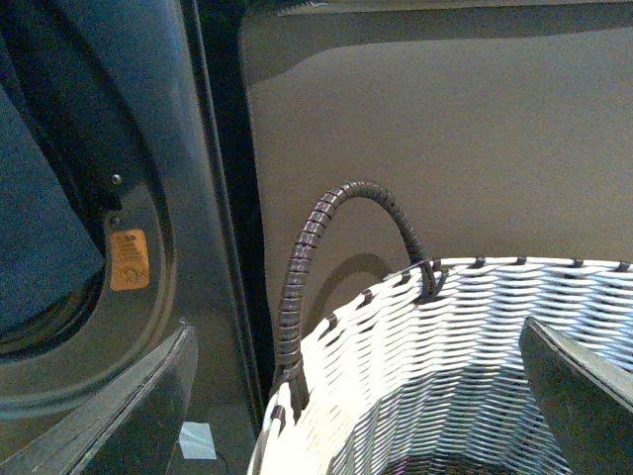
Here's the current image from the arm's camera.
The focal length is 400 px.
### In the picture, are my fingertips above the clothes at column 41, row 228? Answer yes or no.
No.

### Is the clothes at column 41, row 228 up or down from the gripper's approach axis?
To aim directly at the clothes at column 41, row 228, the end effector must shift, in its own frame, down.

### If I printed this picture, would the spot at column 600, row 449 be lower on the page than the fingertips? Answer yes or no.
Yes.

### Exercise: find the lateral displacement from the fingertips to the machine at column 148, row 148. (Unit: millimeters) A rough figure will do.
Something like 134 mm to the left.

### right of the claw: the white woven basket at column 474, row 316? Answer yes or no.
Yes

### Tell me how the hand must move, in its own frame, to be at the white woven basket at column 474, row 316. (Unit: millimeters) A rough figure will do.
Shift 121 mm to the right, 145 mm down and 174 mm forward.

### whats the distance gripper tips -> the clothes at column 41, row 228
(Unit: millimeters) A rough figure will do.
267 mm from the fingertips.

